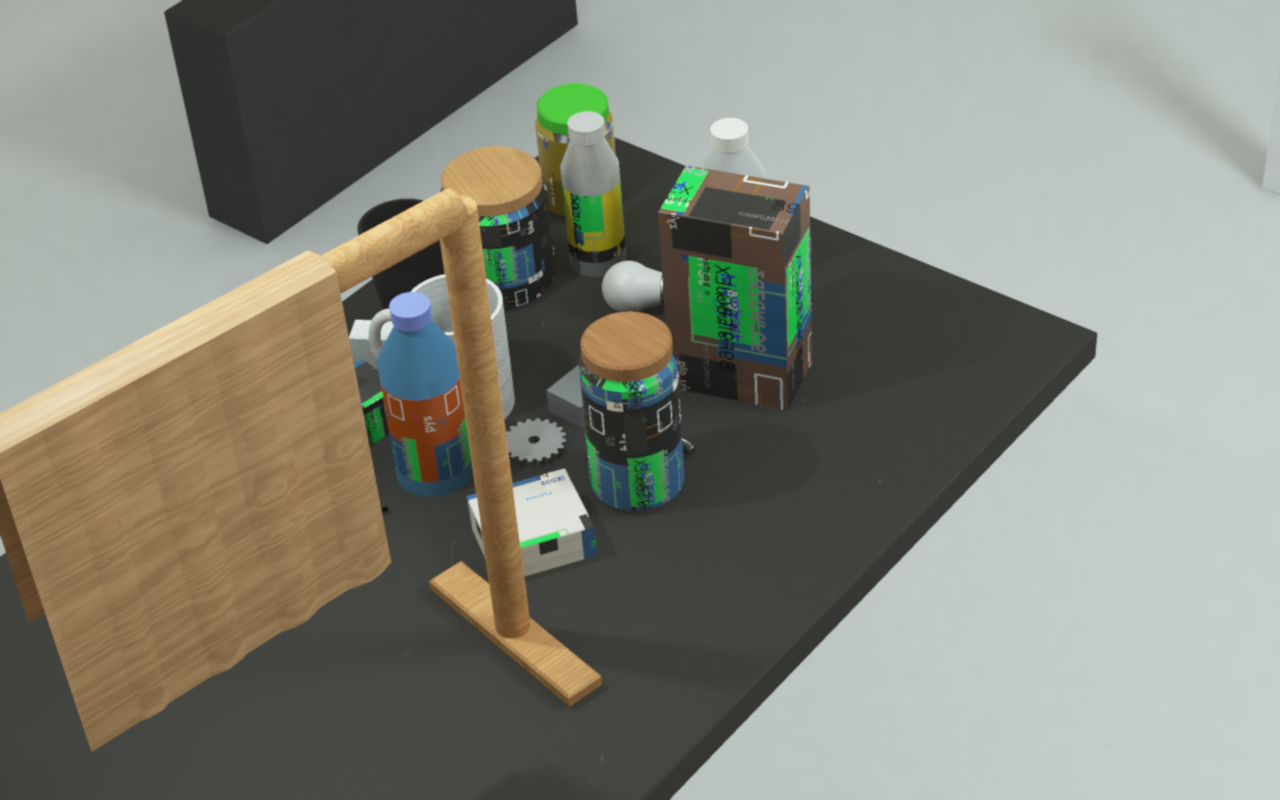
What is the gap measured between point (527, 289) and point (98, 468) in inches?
27.03

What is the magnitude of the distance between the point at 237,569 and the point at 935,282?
29.69 inches

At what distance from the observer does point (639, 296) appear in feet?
6.353

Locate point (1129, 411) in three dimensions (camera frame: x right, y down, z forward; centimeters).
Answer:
(60.5, 1.4, 291.0)

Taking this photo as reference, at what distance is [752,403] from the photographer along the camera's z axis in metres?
1.866

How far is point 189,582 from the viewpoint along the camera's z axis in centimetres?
141.2

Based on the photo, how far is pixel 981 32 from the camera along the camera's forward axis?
11.752 feet

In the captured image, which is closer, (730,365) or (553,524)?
(553,524)

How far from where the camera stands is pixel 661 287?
1938 millimetres

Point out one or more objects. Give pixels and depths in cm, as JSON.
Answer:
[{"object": "bottle", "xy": [592, 198], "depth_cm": 194.9}, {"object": "jar", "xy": [631, 411], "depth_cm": 170.9}]

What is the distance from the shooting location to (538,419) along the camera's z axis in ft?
6.093

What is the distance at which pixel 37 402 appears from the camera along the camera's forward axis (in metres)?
1.299

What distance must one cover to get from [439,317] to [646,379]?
243 mm

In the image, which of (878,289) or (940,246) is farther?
(940,246)

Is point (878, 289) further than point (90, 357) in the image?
No

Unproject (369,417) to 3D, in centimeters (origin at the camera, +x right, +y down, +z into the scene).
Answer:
(-21.1, 1.4, 183.9)

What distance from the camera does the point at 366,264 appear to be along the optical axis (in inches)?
54.95

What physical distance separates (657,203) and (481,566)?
46.5 centimetres
